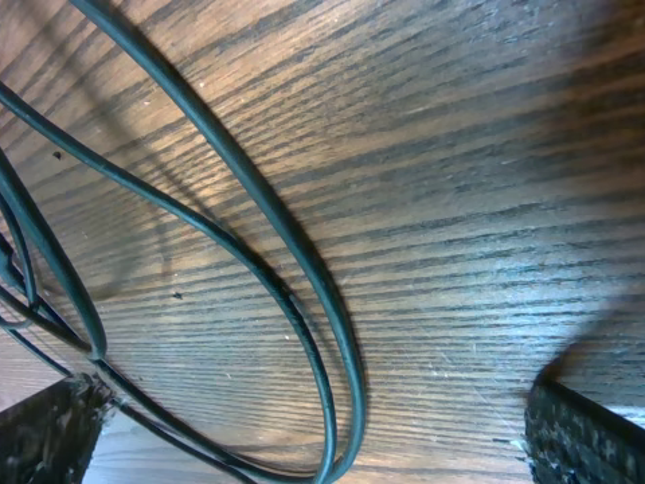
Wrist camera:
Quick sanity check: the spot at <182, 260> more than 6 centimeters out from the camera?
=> yes
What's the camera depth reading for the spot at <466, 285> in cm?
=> 9.0
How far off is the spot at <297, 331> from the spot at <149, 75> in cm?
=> 7.3
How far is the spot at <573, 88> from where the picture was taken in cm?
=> 6.3
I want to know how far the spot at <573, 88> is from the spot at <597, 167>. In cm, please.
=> 1.3
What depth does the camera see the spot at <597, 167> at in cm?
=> 6.7
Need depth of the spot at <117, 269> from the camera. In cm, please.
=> 15.1
